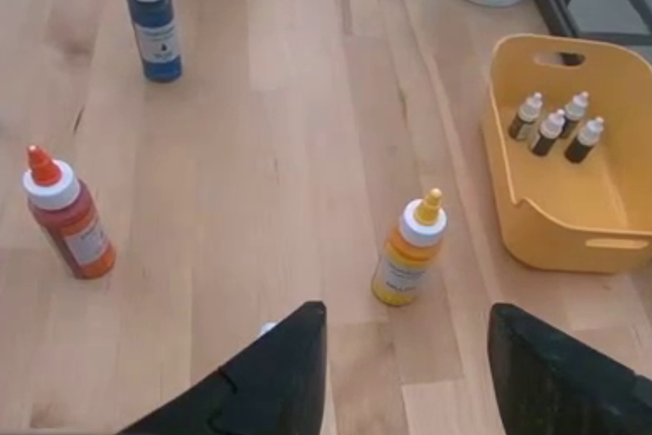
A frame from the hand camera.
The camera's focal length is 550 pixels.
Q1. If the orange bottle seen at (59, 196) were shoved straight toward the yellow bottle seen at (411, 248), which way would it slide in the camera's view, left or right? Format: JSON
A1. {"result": "right"}

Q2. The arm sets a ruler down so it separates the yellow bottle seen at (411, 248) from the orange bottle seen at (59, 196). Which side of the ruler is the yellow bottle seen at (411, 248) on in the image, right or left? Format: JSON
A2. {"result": "right"}

